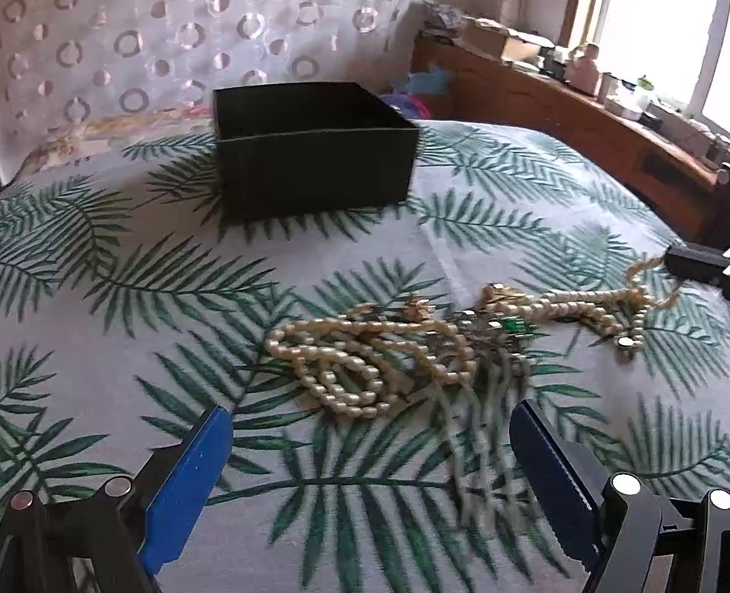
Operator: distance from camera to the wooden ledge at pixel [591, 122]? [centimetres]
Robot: 114.4
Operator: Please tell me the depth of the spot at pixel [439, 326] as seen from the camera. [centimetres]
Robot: 16.5
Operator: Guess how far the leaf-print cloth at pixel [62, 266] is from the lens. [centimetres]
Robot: 18.6
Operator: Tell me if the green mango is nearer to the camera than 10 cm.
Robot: Not in frame.
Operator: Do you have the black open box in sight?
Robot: Yes.
